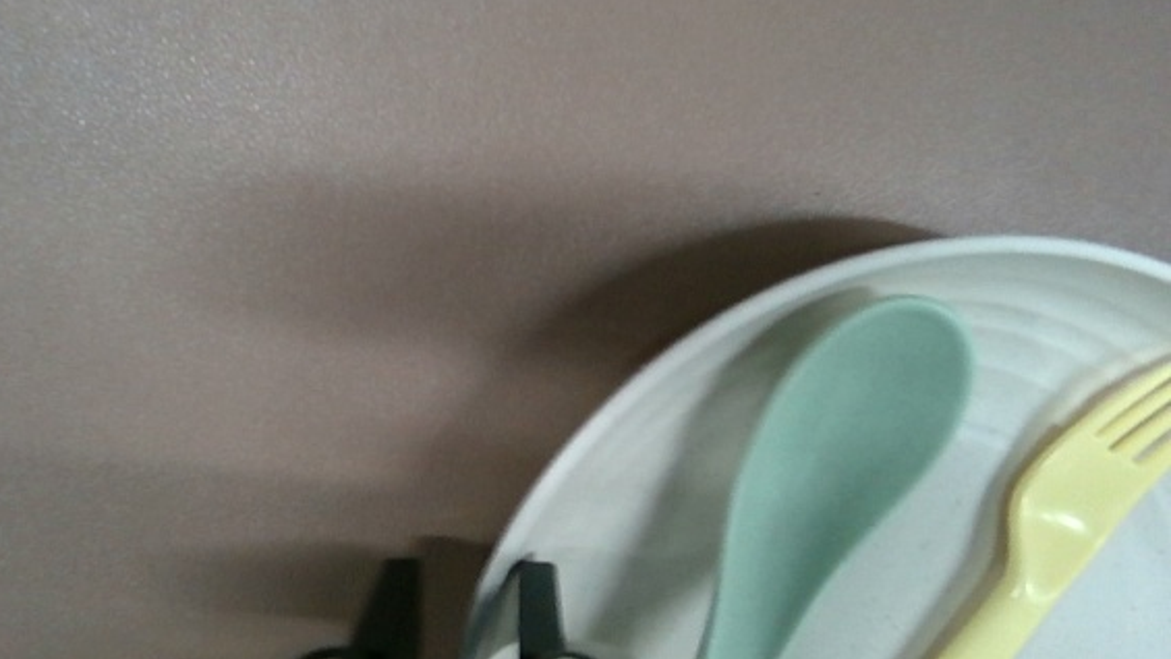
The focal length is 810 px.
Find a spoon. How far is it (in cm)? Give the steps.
Pixel: (861, 415)
Opposite edges: (711, 609), (943, 306)
Size in pixels = sqrt((943 - 711)**2 + (609 - 306)**2) = 382 px
Real size ~ 7.3 cm
Distance = focal length * real size / size in pixels = 810 * 7.3 / 382 = 15.5 cm
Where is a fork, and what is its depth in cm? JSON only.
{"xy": [1103, 461], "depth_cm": 17.1}
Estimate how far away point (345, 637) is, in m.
0.170
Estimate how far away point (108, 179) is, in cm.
14.8
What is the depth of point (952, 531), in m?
0.176
